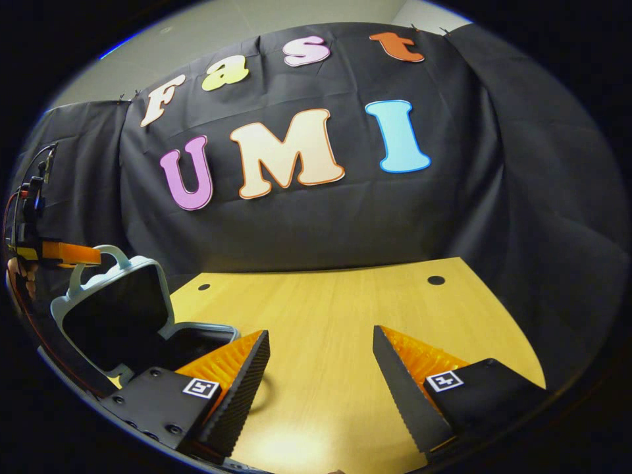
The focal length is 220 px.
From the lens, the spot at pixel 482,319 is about 13 inches away.
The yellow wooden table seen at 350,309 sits 19 inches from the camera.
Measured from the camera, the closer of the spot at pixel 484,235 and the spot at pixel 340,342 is the spot at pixel 340,342.
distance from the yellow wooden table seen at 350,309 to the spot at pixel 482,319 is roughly 13 inches
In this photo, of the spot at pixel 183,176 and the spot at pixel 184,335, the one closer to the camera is the spot at pixel 184,335.
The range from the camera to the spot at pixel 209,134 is 24 inches.
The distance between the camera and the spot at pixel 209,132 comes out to 24 inches.
